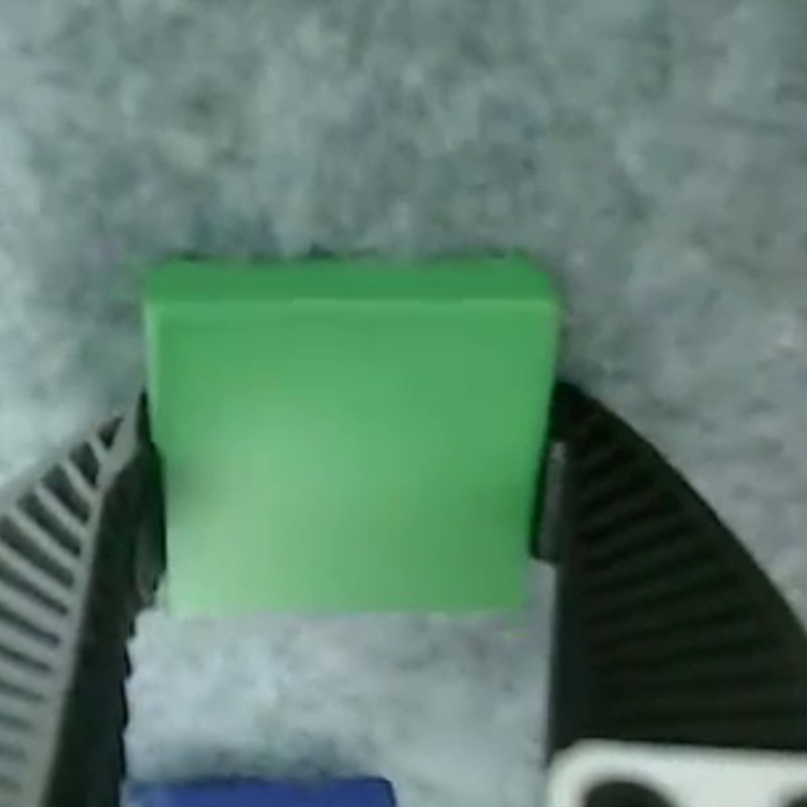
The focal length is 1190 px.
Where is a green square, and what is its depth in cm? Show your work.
Position in the image: (342, 482)
Edge pixels: (152, 437), (547, 433)
Size in the image = √((547 − 152)² + (437 − 433)²) = 395 px
Real size ≈ 3.6 cm
Distance = focal length × real size ÷ size in the image = 1190 × 3.6 ÷ 395 = 10.8 cm
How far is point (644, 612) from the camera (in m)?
0.09
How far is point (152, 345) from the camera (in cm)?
10.4
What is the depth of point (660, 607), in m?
0.09
